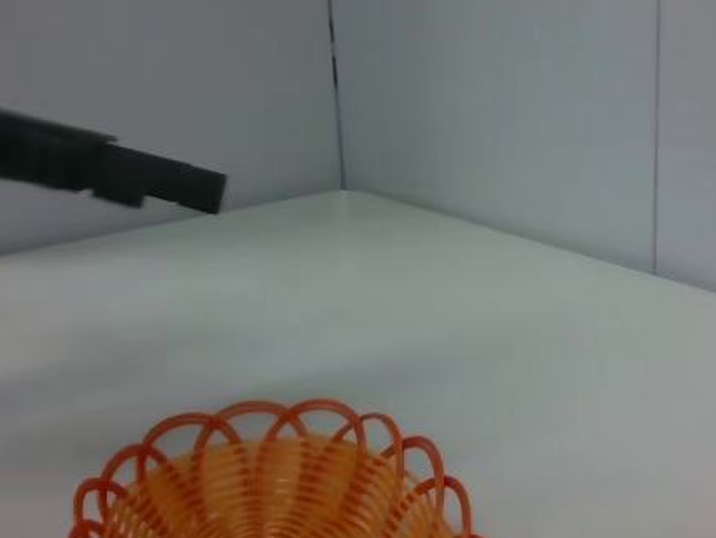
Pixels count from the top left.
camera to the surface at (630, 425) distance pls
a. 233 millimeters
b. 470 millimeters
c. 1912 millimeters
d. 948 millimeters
b.
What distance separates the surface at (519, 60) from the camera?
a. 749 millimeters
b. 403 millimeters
a.
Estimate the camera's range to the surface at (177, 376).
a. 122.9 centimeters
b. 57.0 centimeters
b.
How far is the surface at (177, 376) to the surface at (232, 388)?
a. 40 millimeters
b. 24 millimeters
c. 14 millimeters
a.
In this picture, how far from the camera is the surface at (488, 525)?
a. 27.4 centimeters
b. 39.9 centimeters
b.
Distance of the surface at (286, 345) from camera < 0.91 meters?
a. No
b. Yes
b.
